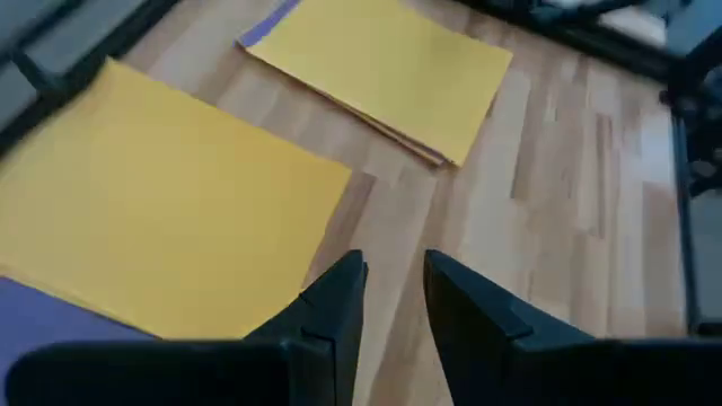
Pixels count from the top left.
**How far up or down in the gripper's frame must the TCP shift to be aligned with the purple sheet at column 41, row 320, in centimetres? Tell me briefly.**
Move 13.4 centimetres down.

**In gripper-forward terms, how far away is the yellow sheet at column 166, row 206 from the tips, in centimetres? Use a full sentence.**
For the fingertips to be even with the yellow sheet at column 166, row 206, the arm must advance 23.9 centimetres.

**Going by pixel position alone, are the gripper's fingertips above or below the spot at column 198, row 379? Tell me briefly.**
The gripper's fingertips appear above the spot at column 198, row 379 in the picture.

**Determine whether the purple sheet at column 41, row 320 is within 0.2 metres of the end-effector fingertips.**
nope

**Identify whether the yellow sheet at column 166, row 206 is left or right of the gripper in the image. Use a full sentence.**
The lateral correction needed for the yellow sheet at column 166, row 206 is to the left.

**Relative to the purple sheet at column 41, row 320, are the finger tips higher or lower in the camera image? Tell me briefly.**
In the camera image, the finger tips appear higher than the purple sheet at column 41, row 320.

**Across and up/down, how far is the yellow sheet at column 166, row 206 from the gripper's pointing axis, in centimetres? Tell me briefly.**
Shift 20.5 centimetres left and 6.7 centimetres down.

